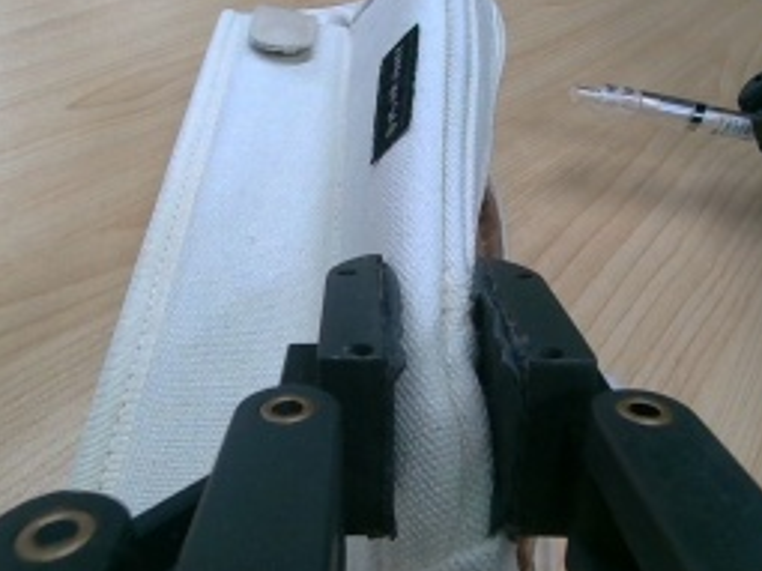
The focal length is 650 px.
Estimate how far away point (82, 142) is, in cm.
22.3
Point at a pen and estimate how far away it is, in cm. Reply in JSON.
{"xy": [712, 121], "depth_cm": 27.2}
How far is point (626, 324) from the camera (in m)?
0.241
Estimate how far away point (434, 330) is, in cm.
10.6
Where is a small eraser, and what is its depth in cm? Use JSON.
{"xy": [285, 28], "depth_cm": 25.9}
